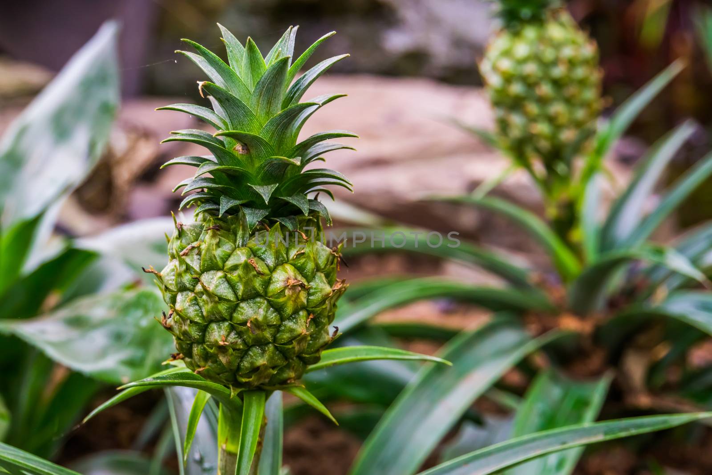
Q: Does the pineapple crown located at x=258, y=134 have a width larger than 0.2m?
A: no
